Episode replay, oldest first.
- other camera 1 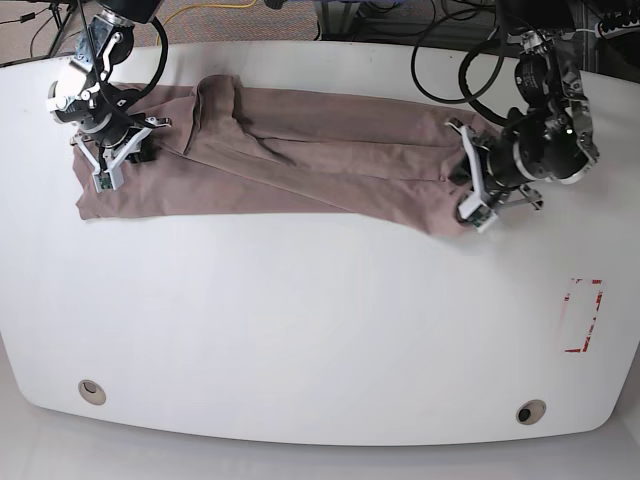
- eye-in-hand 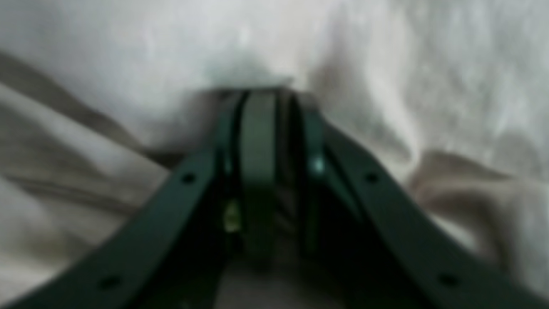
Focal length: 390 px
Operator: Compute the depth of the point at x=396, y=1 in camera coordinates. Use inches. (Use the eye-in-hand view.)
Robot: Approximately 4 inches.
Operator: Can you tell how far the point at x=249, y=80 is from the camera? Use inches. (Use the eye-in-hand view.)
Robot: Estimated at 4 inches.
